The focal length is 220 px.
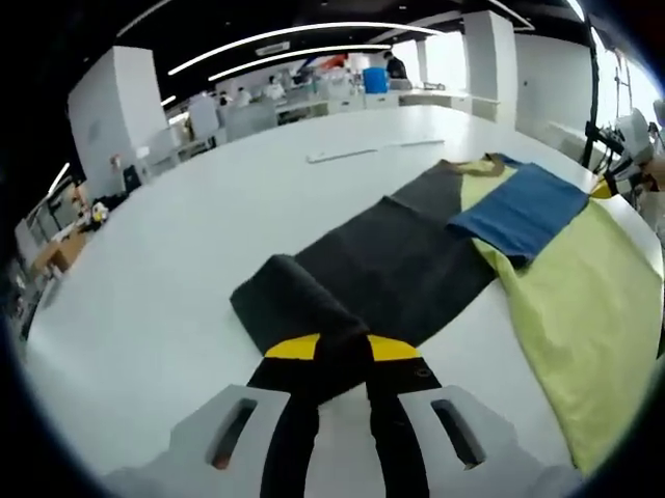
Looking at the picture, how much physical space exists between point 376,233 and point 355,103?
2273mm

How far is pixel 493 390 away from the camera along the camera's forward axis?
0.082 metres

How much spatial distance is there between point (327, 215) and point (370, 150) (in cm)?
22.0

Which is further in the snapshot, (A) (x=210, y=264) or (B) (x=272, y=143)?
(B) (x=272, y=143)

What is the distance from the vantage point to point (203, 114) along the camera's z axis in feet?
5.152

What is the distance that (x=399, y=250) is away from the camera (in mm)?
175

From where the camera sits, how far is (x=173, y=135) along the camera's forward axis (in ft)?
5.096

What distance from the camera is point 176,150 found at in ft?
5.439

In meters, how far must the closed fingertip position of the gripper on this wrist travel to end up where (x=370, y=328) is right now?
0.020

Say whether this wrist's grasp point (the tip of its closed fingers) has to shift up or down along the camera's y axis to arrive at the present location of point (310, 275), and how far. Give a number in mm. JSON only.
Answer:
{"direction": "up", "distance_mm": 29}

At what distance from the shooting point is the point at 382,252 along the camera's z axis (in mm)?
175

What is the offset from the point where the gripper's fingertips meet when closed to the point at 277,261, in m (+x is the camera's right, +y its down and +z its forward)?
(-0.044, -0.037, 0.033)

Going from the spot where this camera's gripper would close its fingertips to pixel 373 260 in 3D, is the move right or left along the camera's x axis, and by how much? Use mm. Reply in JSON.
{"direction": "right", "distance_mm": 28}

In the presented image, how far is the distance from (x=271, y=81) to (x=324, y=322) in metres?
6.640

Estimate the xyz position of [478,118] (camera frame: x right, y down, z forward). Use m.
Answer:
(0.545, -0.499, 0.648)

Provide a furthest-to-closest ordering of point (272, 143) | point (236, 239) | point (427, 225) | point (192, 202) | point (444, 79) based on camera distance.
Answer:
point (444, 79) > point (272, 143) > point (192, 202) > point (236, 239) > point (427, 225)

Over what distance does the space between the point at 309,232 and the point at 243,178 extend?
9.85 inches

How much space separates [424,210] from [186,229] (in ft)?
1.042

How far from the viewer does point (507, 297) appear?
0.123 meters

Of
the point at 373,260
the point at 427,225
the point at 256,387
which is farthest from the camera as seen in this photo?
the point at 427,225

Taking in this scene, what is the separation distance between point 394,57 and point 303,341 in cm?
501.8

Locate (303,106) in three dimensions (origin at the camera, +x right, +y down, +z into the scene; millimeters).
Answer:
(-387, -1426, 1943)

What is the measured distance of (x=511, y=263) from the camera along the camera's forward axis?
0.142m

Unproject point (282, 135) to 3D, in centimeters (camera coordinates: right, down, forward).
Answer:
(-19.5, -35.9, 64.8)

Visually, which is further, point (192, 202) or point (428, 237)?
point (192, 202)

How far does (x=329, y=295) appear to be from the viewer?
5.37 inches
